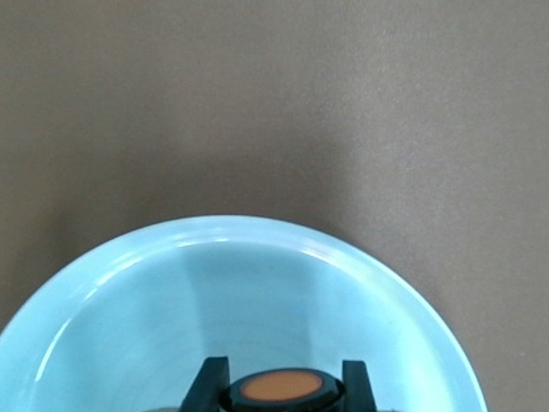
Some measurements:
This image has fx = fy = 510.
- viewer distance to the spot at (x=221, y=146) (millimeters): 190
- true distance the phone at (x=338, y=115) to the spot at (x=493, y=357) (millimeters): Can't see any phone
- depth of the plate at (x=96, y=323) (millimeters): 191
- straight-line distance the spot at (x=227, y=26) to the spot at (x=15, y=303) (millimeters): 131
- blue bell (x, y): Not in frame
